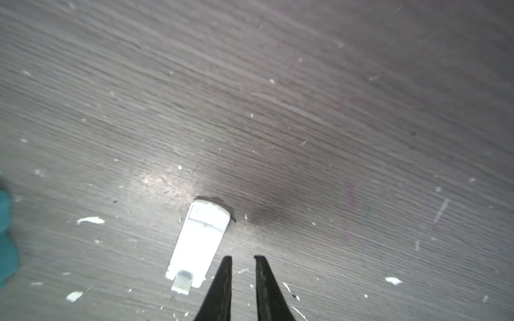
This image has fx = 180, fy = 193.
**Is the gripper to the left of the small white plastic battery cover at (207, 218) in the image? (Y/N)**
N.

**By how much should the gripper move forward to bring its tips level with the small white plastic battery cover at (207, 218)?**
Approximately 0.9 in.

